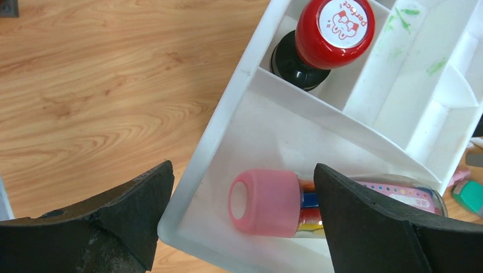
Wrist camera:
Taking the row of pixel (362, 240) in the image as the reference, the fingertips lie above it.
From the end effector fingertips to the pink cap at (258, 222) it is 3.5 cm.
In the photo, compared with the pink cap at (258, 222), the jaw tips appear higher.
